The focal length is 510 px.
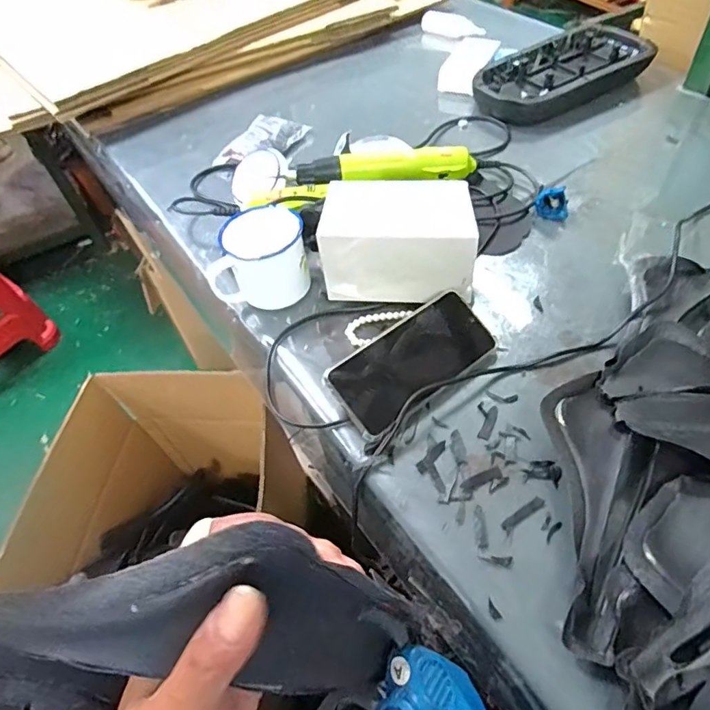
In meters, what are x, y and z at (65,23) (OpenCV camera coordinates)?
(-0.822, -0.944, 1.573)

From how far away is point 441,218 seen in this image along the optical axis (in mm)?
512

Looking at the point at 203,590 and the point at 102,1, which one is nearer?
the point at 203,590

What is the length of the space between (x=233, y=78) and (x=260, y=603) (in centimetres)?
98.7

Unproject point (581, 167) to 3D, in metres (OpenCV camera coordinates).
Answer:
(0.313, -0.255, 0.709)

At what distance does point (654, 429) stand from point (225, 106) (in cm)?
82.9

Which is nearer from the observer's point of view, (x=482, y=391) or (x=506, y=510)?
(x=506, y=510)

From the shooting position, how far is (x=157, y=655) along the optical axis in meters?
0.185

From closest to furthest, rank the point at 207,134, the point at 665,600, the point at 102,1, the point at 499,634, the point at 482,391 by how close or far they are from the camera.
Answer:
the point at 665,600 → the point at 499,634 → the point at 482,391 → the point at 207,134 → the point at 102,1

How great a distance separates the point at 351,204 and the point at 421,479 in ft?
0.947

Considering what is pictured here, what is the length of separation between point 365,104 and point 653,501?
771 mm

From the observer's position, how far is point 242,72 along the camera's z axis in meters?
0.959

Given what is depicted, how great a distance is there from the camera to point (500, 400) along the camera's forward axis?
0.480 m

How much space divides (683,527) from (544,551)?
0.323 feet

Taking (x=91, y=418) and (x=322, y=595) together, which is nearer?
(x=322, y=595)

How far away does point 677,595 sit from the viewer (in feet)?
1.021

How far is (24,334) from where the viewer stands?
171.7 cm

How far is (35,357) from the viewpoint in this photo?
1.710 meters

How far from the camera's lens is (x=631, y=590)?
1.099ft

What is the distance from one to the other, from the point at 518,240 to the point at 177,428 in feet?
2.586

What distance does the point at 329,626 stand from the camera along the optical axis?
199 millimetres

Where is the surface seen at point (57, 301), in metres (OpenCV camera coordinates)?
(-1.067, -0.186, 1.921)

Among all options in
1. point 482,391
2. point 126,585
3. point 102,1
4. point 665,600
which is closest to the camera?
point 126,585
